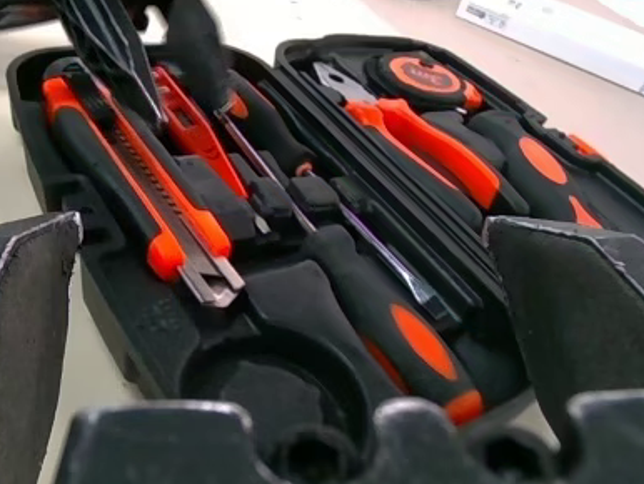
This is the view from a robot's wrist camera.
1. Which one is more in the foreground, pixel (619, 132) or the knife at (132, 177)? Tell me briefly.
The knife at (132, 177) is nearer.
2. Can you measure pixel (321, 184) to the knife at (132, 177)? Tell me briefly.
Best guess: 87 mm.
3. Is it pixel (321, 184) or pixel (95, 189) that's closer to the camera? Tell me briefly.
Pixel (95, 189) sits closer.
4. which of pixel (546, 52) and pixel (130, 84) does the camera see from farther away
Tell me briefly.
pixel (546, 52)
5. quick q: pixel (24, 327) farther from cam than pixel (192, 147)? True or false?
false
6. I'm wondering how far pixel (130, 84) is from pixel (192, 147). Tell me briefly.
Roughly 39 mm in a straight line.
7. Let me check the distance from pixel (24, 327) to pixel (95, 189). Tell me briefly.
Somewhere around 179 mm.
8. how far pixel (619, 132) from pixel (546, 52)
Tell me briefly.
About 123 mm.
